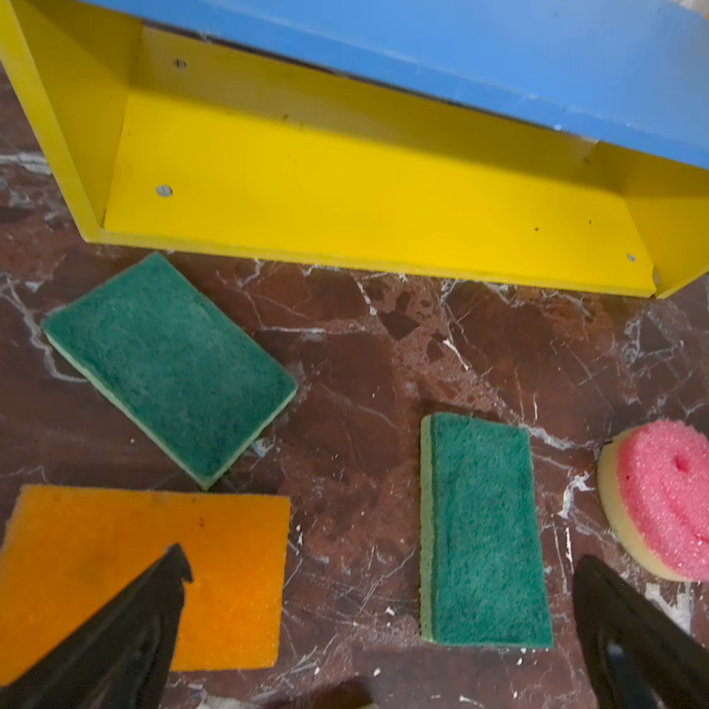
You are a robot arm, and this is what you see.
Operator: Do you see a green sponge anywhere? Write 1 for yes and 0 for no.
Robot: 1
